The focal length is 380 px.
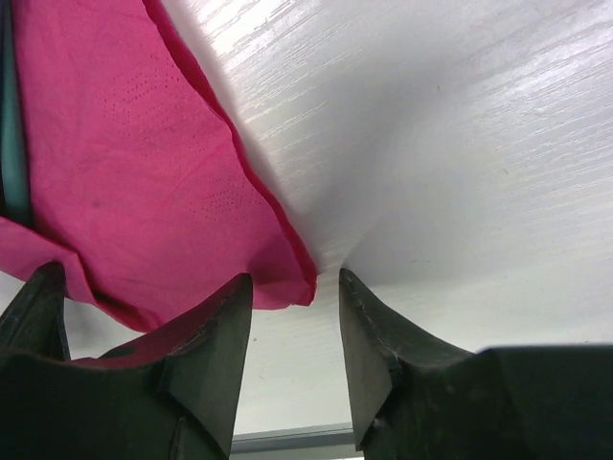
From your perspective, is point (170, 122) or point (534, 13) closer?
point (534, 13)

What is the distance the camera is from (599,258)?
0.12 meters

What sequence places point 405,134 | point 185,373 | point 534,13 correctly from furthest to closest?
point 405,134
point 534,13
point 185,373

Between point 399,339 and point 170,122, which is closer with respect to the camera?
point 399,339

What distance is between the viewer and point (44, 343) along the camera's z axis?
0.17 meters

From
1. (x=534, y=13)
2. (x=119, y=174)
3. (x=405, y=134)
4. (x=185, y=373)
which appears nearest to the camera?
(x=185, y=373)

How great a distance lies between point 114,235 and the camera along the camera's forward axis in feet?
0.52

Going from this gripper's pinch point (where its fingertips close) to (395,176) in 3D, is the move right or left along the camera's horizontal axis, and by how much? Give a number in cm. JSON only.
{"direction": "right", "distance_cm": 3.3}

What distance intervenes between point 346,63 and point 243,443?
23.5 cm

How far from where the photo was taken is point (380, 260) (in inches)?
5.53

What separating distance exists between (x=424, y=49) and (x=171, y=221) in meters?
0.11

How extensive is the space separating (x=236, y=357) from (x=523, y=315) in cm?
10.6

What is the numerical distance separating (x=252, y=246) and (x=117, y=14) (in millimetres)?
85

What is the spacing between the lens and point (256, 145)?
0.12 metres

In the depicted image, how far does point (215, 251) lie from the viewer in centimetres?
15.1

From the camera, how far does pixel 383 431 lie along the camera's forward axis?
0.219 feet

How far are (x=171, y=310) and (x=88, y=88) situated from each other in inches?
3.95

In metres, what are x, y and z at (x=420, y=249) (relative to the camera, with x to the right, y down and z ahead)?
(0.040, 0.006, 0.135)

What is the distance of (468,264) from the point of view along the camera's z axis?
5.26 inches

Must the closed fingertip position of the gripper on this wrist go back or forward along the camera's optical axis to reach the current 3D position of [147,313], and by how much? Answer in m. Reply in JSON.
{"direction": "forward", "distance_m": 0.035}

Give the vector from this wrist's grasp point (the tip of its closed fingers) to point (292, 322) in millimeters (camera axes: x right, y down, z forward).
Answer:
(-2, 21, 20)

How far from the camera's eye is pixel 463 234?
127 mm

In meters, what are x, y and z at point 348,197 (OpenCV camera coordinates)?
(0.014, -0.012, 0.129)

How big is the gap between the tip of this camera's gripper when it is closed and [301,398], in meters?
0.09

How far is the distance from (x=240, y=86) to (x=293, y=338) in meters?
0.11

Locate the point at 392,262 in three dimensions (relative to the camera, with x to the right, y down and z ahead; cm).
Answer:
(3.1, 1.1, 14.0)

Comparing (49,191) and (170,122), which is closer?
(170,122)
